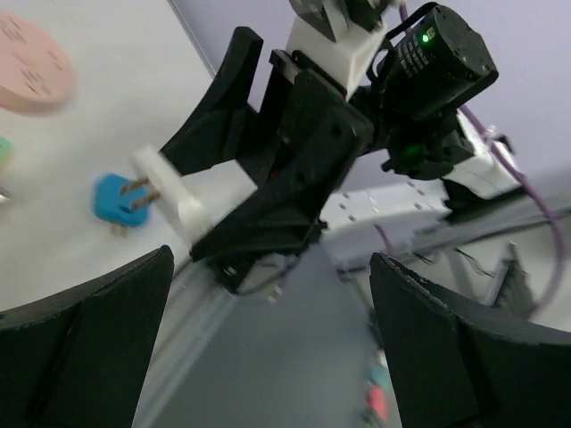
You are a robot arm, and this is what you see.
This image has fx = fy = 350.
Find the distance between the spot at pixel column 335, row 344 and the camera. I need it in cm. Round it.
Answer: 75
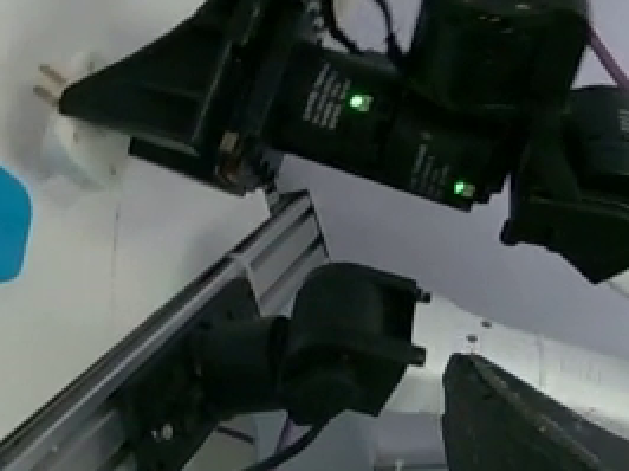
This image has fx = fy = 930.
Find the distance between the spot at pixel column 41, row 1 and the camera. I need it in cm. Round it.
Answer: 54
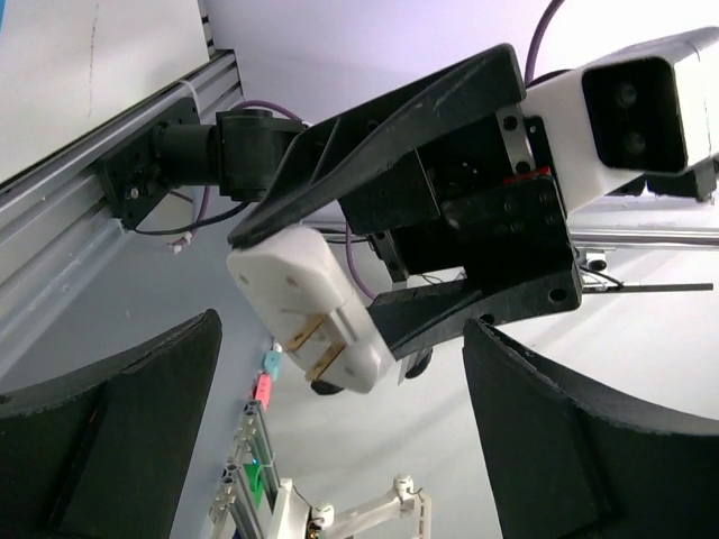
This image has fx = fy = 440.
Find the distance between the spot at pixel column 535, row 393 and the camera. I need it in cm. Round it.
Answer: 9
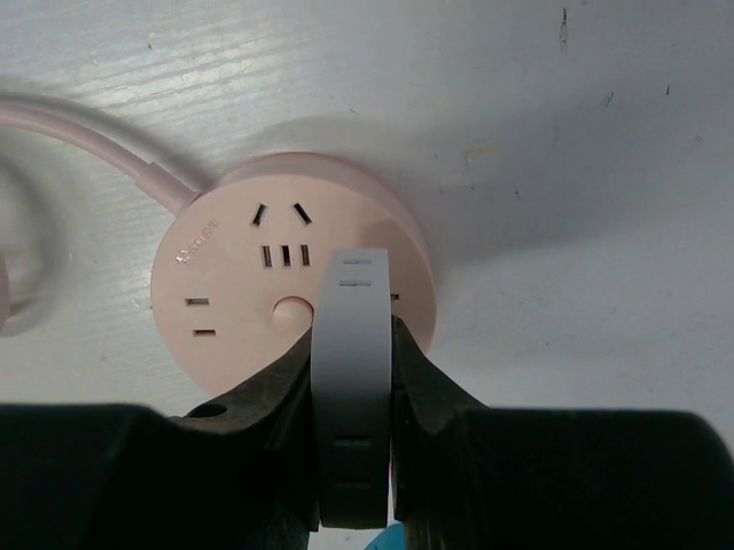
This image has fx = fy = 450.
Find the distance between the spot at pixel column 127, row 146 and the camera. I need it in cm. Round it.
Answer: 16
